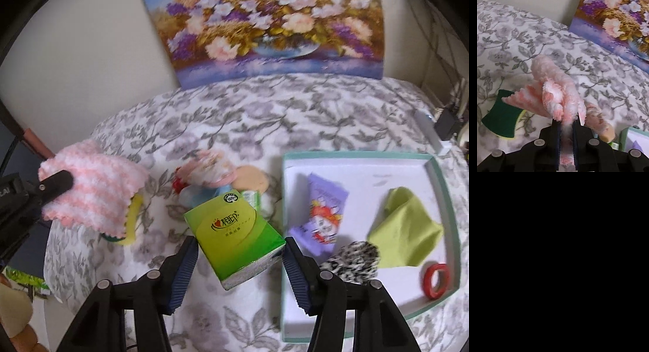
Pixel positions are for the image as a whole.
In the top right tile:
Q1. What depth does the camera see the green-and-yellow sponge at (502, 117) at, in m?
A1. Approx. 0.245 m

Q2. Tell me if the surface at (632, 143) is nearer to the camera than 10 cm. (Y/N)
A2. N

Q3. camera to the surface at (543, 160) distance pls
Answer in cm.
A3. Approx. 6.7 cm

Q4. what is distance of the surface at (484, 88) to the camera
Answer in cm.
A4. Approx. 29.5 cm

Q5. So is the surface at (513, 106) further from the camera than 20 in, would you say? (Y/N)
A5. N

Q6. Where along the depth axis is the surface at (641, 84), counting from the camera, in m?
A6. Approx. 0.452 m

